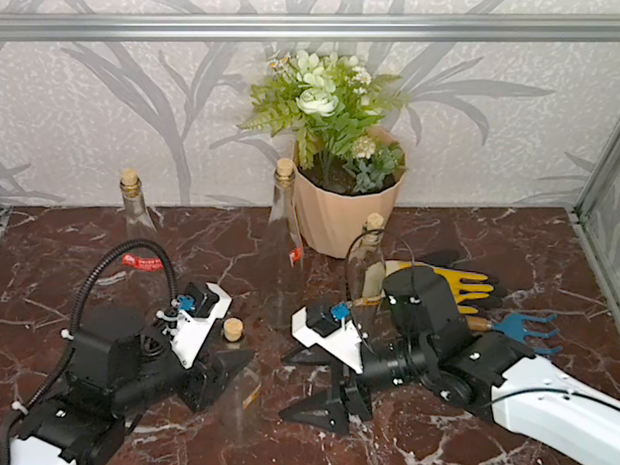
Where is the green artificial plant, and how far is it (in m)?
(335, 108), 0.964 m
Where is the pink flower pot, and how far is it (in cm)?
(331, 223), 105.7 cm
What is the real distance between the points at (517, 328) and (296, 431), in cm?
42.5
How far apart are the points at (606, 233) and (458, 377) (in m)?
0.800
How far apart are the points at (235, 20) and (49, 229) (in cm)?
54.1
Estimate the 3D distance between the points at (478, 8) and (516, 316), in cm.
51.0
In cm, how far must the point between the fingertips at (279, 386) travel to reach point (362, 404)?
11.1
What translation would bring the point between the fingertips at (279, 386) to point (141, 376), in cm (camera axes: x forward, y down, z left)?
-8.1, -2.7, 14.9
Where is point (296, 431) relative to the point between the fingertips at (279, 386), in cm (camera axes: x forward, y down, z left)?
19.3, 10.6, -3.0
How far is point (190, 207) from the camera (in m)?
1.254
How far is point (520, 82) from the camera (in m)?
1.068
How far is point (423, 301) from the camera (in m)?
0.627
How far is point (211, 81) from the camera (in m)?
1.067
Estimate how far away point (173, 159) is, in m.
1.187
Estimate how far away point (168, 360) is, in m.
0.685
